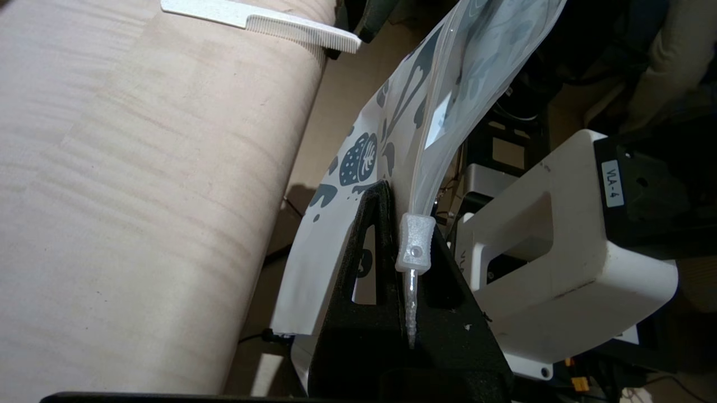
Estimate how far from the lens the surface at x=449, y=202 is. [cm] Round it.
59 cm
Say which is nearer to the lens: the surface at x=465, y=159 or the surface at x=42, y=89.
The surface at x=42, y=89
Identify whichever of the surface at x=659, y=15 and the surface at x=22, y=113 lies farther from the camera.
The surface at x=659, y=15
